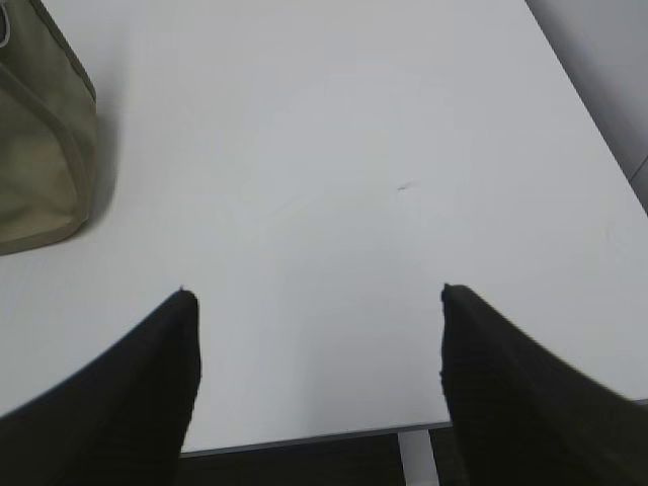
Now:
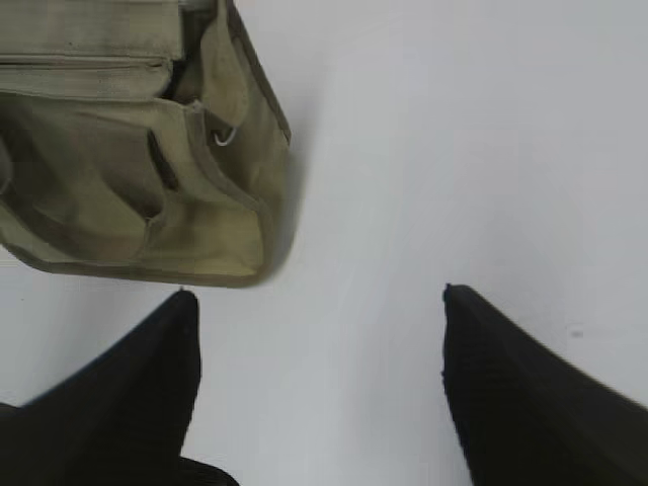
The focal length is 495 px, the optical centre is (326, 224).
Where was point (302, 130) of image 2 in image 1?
[108, 96]
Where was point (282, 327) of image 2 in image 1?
[114, 266]
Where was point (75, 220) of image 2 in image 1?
out of view
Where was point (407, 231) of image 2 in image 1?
[233, 150]
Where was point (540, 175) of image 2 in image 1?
[341, 84]
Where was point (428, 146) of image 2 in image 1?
[238, 83]
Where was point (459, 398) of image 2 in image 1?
on the gripper
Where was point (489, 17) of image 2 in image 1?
out of view
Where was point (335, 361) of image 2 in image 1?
[180, 279]
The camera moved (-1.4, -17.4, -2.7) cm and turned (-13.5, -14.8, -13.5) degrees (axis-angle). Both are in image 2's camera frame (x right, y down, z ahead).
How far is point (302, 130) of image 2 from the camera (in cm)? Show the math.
In image 1: (108, 96)
Lens distortion: small
Without the rotation = (108, 96) rotated by (13.5, 14.8, 13.5) degrees = (283, -60)
Disparity in y = -60 - 130 = -190 px
Pixels from centre = -60 - 224 = -284 px
Depth = (focal length × move down - pixels from centre × move ahead) / disparity = (495 × (-17.4) - (-284) × (-2.7)) / (-190) = (-8613 - 766.8) / (-190) = -9379.8 / (-190) = 49.4 cm
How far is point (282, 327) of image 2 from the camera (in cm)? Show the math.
In image 1: (114, 266)
Lens distortion: small
Without the rotation = (114, 266) rotated by (13.5, 14.8, 13.5) degrees = (260, 117)
Disparity in y = 117 - 327 = -210 px
Pixels from centre = 117 - 224 = -107 px
Depth = (focal length × move down - pixels from centre × move ahead) / disparity = (495 × (-17.4) - (-107) × (-2.7)) / (-210) = (-8613 - 288.9) / (-210) = -8901.9 / (-210) = 42.4 cm
